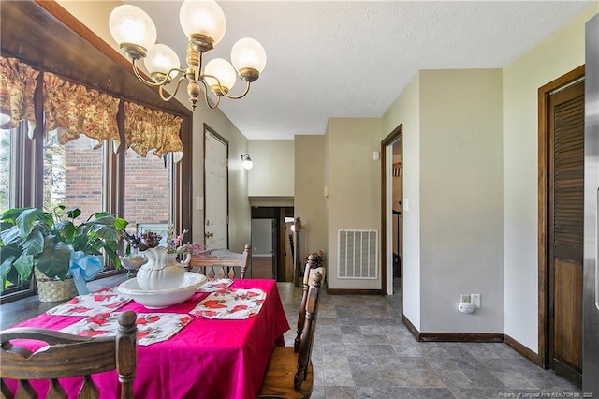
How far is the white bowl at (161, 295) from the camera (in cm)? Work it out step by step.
Endpoints: (117, 290), (205, 281)
Actual span ≈ 39.4 cm
Span in pixels = √((205 - 117)² + (290 - 281)²) = 88 px
Focal length ≈ 280 px
Depth = focal length × actual span / span in pixels = 280 × 39.4 / 88 = 125.4 cm
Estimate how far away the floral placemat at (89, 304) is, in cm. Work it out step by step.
Endpoints: (46, 313), (126, 297)
Actual span ≈ 37.4 cm
Span in pixels = √((126 - 46)² + (313 - 297)²) = 82 px
Depth = focal length × actual span / span in pixels = 280 × 37.4 / 82 = 127.7 cm
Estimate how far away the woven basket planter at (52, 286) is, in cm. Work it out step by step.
Endpoints: (36, 285), (75, 285)
Actual span ≈ 18.7 cm
Span in pixels = 75 - 36 = 39 px
Depth = focal length × actual span / span in pixels = 280 × 18.7 / 39 = 134.3 cm
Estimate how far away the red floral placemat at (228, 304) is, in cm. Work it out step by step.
Endpoints: (197, 304), (263, 304)
Actual span ≈ 31.0 cm
Span in pixels = 263 - 197 = 66 px
Depth = focal length × actual span / span in pixels = 280 × 31.0 / 66 = 131.5 cm
